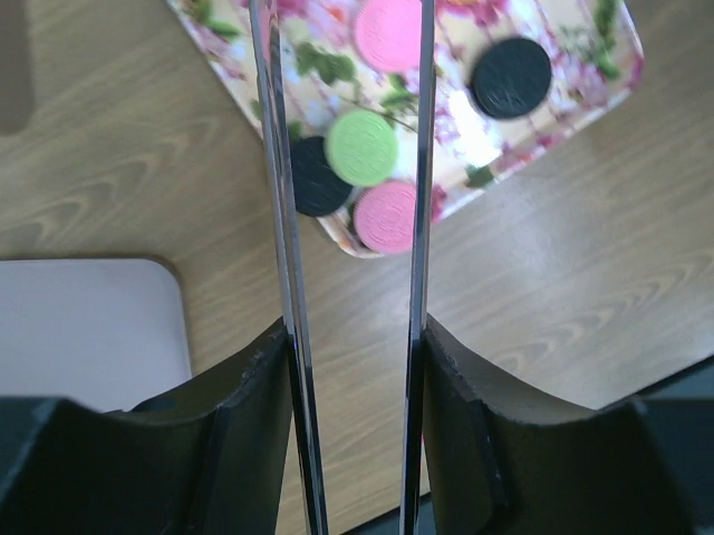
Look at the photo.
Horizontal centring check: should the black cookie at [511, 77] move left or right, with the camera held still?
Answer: left
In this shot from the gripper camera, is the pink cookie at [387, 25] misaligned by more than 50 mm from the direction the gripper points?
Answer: no
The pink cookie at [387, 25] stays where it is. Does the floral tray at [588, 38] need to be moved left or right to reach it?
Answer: left
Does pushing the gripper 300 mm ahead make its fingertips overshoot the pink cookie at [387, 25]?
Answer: yes
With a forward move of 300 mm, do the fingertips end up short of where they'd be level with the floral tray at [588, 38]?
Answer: no
